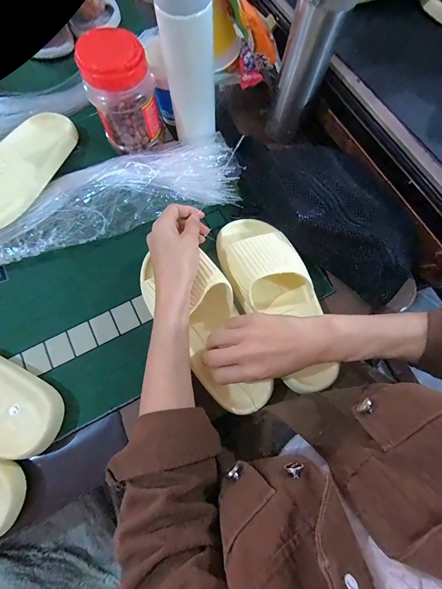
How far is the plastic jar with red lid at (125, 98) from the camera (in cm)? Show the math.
Edges: (100, 28), (141, 151)
Real size: about 18.9 cm
Apparent size = sqrt((141 - 100)^2 + (151 - 28)^2) = 130 px
Focal length: about 270 px
Distance = focal length * real size / apparent size = 270 * 18.9 / 130 = 39.3 cm
